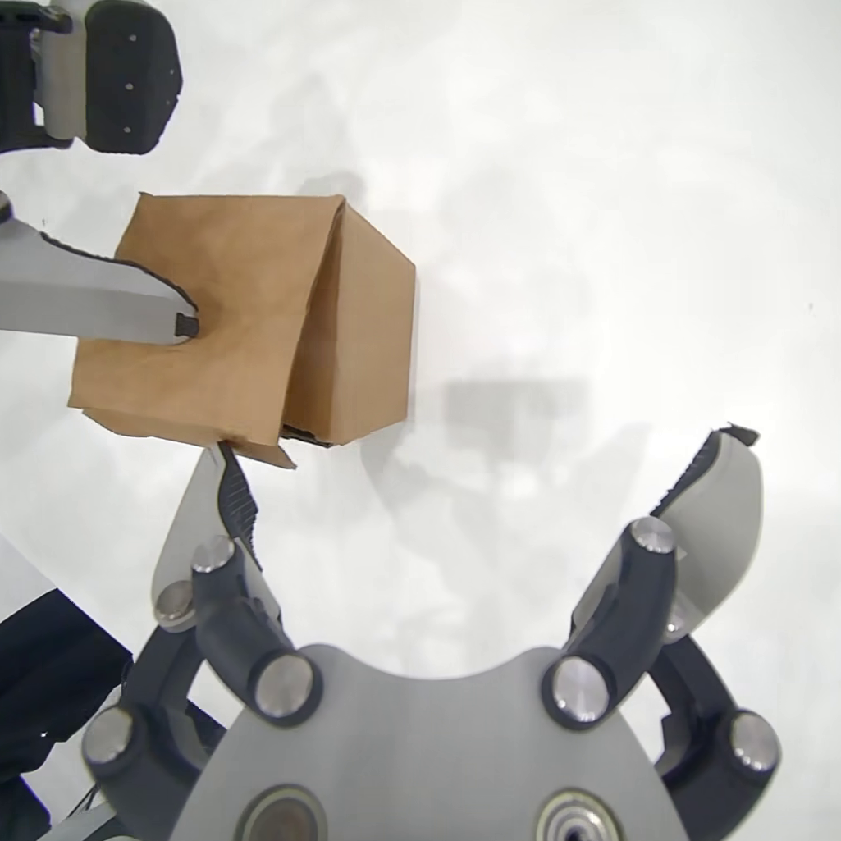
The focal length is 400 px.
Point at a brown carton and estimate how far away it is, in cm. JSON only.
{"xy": [303, 299], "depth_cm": 10.7}
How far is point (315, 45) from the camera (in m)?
0.192
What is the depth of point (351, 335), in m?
0.134
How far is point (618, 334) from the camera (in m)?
0.182
